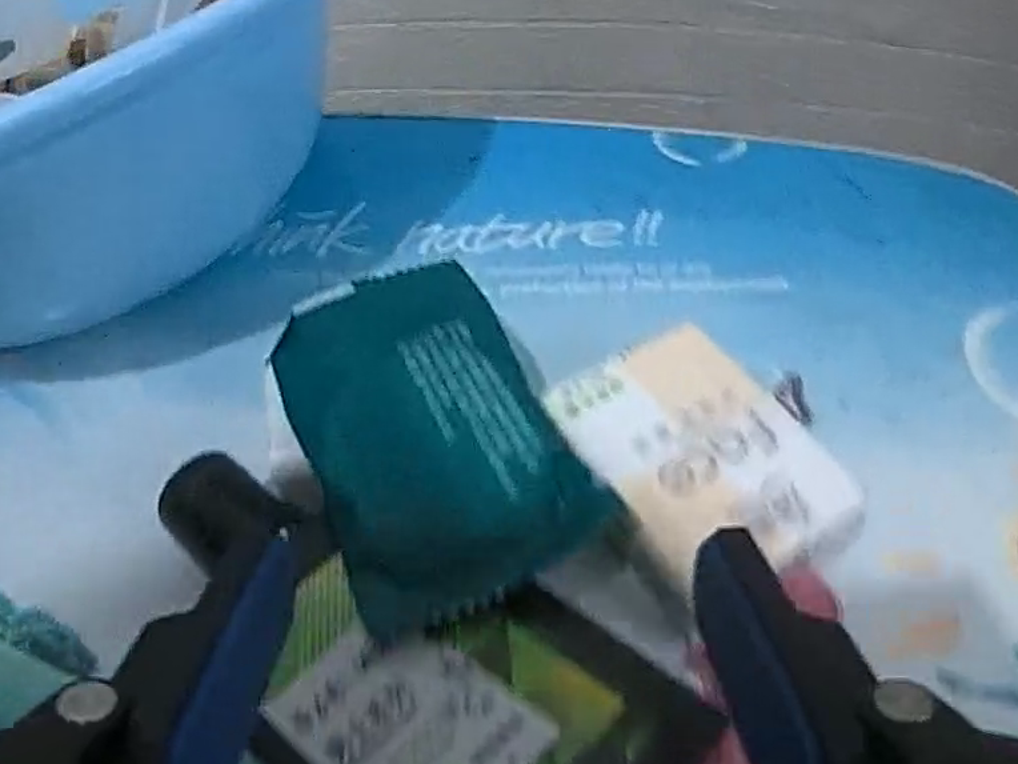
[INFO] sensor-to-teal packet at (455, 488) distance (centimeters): 14.9
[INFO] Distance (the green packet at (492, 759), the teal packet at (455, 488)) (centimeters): 5.0
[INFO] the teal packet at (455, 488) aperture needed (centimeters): 4.7
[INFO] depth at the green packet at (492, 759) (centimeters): 12.1
